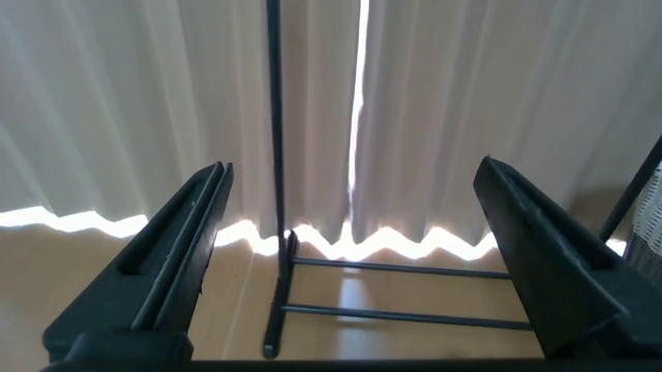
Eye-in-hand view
depth order the spot at pixel (181, 56) vs the spot at pixel (254, 230) - farther - The spot at pixel (254, 230).
the spot at pixel (290, 310) depth from viewpoint - 0.85 m.
depth at the spot at pixel (531, 343) - 0.82 m.
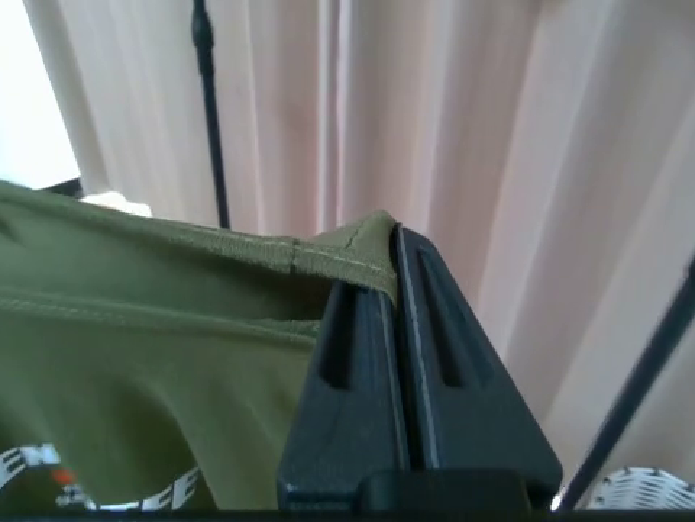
depth order the spot at pixel (491, 142) vs the spot at pixel (684, 157) - farther - The spot at pixel (491, 142).
the spot at pixel (258, 50) depth from viewpoint - 0.76 m.
depth at the spot at pixel (217, 41) - 0.88 m.
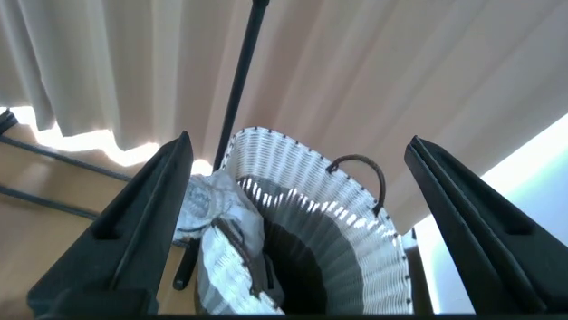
the spot at pixel (384, 135) depth from viewpoint - 0.98 m.
depth at the spot at pixel (259, 129) - 0.70 m.
